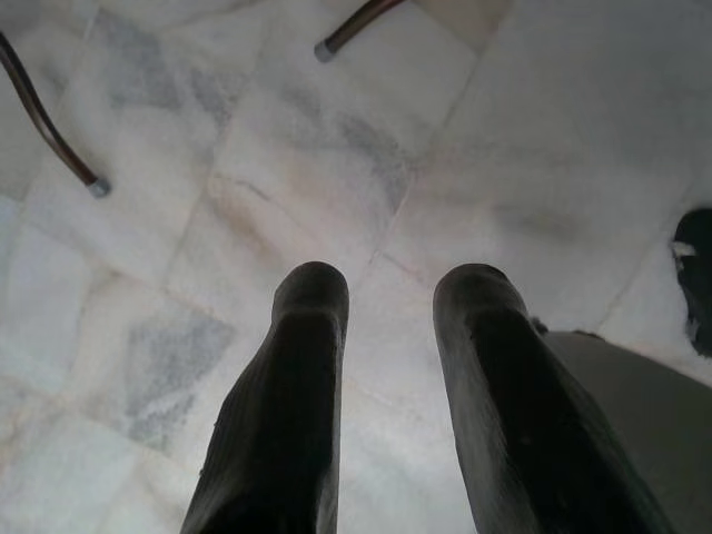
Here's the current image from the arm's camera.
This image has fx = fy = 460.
Operator: What distance is the surface at (110, 238) from the camera at?
Robot: Approx. 673 millimetres
Operator: From the surface at (110, 238), how far is the surface at (75, 120)?
Robot: Approx. 182 millimetres
Operator: Depth reading at the surface at (150, 75)?
Robot: Approx. 650 millimetres
Operator: What's the distance from my viewpoint to the surface at (75, 120)?
Robot: Approx. 667 millimetres
Operator: Report the depth value at the surface at (325, 50).
Robot: Approx. 619 millimetres
